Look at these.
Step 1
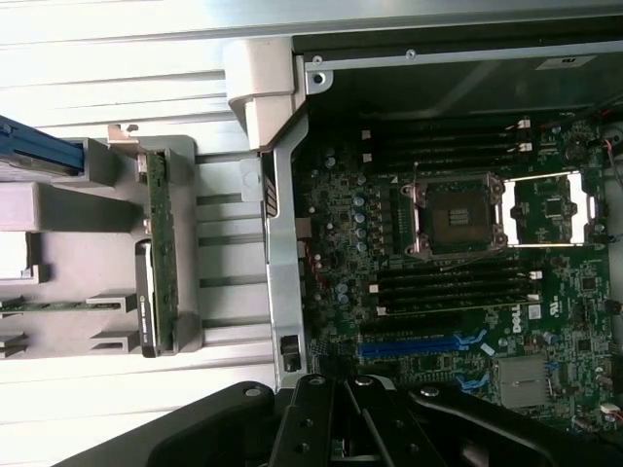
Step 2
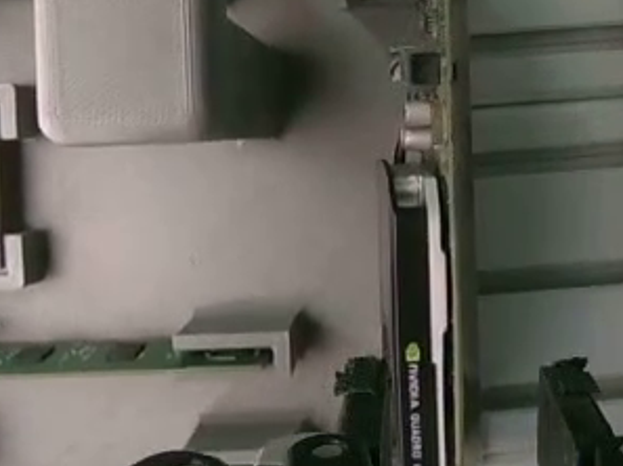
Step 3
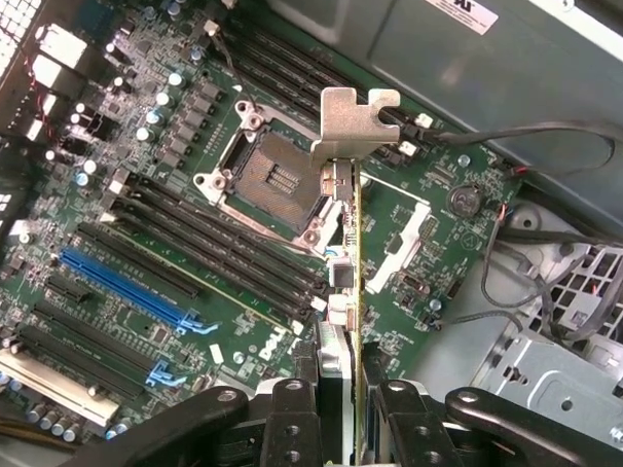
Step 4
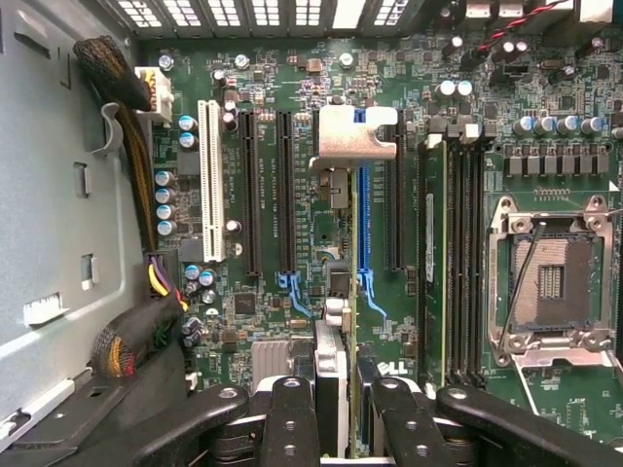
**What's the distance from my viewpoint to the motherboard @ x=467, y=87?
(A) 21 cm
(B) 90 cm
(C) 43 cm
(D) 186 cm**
A

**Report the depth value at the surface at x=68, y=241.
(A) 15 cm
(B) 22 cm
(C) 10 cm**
A

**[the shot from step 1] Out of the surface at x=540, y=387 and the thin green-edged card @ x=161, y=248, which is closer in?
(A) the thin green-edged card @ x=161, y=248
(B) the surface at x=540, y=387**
A

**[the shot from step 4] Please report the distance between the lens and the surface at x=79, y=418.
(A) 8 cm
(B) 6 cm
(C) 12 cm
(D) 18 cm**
C

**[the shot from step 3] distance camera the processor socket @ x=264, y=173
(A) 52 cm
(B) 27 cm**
B

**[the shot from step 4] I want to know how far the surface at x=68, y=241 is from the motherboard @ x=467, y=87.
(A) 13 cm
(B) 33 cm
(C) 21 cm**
C

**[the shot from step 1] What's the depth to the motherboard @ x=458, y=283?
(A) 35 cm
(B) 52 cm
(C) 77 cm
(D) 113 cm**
A

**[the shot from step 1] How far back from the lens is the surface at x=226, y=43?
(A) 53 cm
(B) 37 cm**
B

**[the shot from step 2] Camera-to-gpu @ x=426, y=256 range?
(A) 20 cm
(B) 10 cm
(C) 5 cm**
A

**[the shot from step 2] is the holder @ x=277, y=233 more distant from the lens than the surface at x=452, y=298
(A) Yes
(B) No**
A

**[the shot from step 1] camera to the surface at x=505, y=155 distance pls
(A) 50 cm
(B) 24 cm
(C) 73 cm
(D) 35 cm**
D

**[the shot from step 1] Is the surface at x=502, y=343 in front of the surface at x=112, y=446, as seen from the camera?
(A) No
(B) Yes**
A

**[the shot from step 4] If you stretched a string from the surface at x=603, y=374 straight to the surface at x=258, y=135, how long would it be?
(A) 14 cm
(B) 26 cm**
B

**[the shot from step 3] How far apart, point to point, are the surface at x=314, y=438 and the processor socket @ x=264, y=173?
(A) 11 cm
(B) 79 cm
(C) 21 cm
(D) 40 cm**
C

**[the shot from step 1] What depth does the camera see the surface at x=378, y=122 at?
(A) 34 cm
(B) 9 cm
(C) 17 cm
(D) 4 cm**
A

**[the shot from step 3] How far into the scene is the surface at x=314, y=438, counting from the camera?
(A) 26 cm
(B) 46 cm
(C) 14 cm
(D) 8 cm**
D

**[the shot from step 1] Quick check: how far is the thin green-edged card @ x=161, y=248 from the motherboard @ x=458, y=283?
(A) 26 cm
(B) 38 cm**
A

